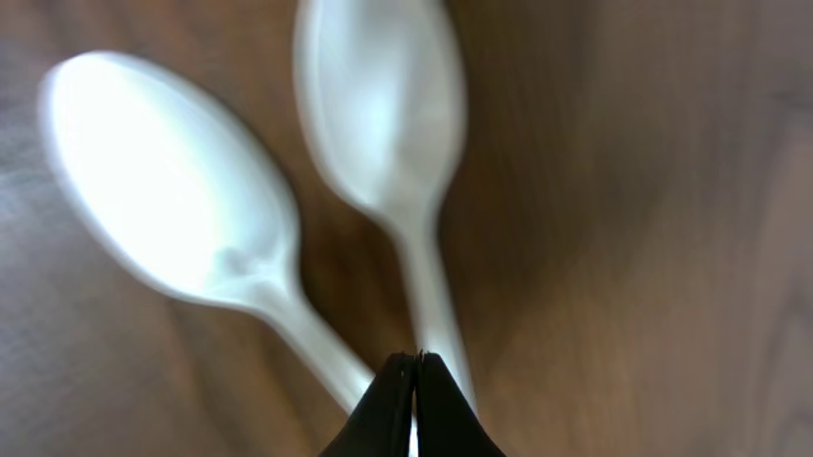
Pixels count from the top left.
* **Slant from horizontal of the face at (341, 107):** 10°
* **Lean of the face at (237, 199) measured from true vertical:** 82°
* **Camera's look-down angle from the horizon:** 64°
